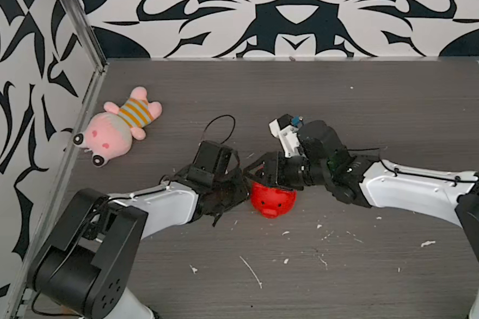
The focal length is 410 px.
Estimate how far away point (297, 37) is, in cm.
121.7
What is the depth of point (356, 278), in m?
0.841
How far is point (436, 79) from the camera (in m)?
1.251
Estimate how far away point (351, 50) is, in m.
1.252
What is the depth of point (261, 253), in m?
0.877
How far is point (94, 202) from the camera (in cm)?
49.5
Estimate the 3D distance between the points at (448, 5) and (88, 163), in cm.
102.4
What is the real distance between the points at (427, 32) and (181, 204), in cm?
88.8
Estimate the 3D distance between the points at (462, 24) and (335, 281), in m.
0.801
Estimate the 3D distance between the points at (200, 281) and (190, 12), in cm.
69.3
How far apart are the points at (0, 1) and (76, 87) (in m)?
0.364
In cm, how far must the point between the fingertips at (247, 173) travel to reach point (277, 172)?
11.0
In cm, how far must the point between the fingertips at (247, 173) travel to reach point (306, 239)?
19.8
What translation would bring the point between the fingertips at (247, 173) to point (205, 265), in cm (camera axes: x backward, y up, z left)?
-0.8, -19.1, 8.9
